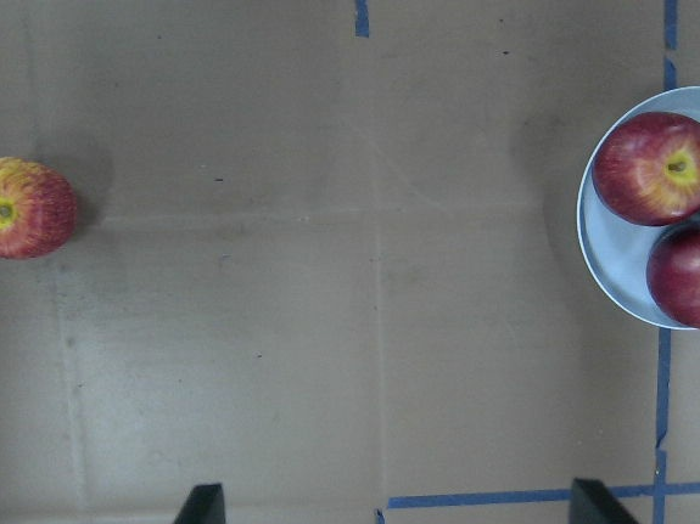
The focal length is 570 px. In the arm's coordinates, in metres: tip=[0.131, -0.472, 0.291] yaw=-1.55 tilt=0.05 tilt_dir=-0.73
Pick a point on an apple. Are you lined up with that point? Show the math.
Apple: pixel (17, 213)
Going straight down, the gripper lands at: (358, 339)
Offset right in the image ≈ -0.228 m
Offset up in the image ≈ 0.103 m
Image right, in the arm's axes = (cos(yaw), sin(yaw)) = (cos(-1.55), sin(-1.55)) = (0.021, -1.000)
Image up, in the arm's axes = (-sin(yaw), cos(yaw)) = (1.000, 0.021)
Move = offset right × image right + offset up × image up = -0.228 × (0.021, -1.000) + 0.103 × (1.000, 0.021) = (0.098, 0.230) m
Goal = tip + move = (0.131, -0.472) + (0.098, 0.230) = (0.229, -0.242) m
Length of the move = √(0.098² + 0.230²) = 0.250 m
Lined up (within 0.02 m)? 0.250 ≥ 0.02, so no
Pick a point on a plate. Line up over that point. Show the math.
Plate: pixel (615, 246)
Going straight down, the gripper lands at: (358, 339)
Offset right in the image ≈ 0.206 m
Offset up in the image ≈ 0.070 m
Image right, in the arm's axes = (cos(yaw), sin(yaw)) = (cos(-1.55), sin(-1.55)) = (0.021, -1.000)
Image up, in the arm's axes = (-sin(yaw), cos(yaw)) = (1.000, 0.021)
Move = offset right × image right + offset up × image up = 0.206 × (0.021, -1.000) + 0.070 × (1.000, 0.021) = (0.074, -0.205) m
Goal = tip + move = (0.131, -0.472) + (0.074, -0.205) = (0.205, -0.677) m
Length of the move = √(0.074² + (-0.205)²) = 0.218 m
Lined up before the move (within 0.02 m)? 0.218 ≥ 0.02, so no
